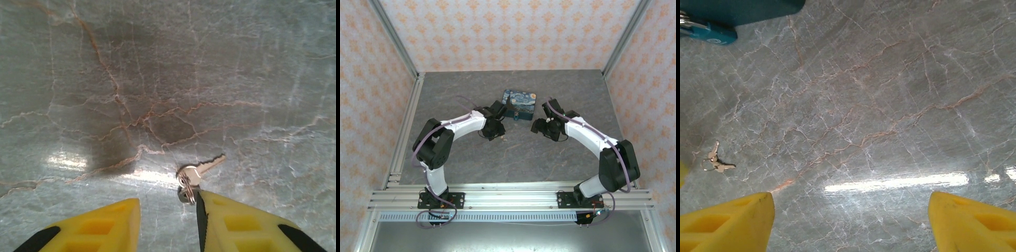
delta to the padlock at pixel 714,32 (gripper frame):
Left: 0.110 m, up: 0.067 m and forward: 0.111 m
